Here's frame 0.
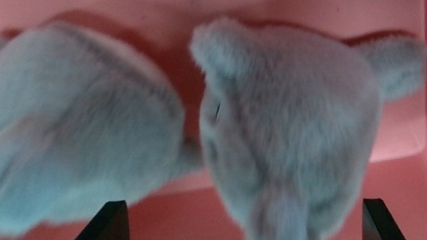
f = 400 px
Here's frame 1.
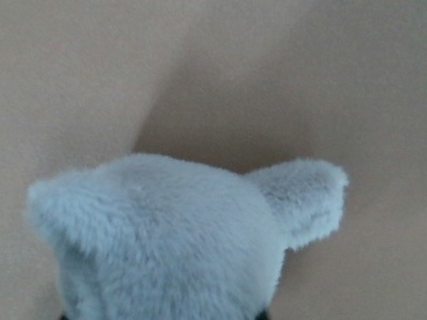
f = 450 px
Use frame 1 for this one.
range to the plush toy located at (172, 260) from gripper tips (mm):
54
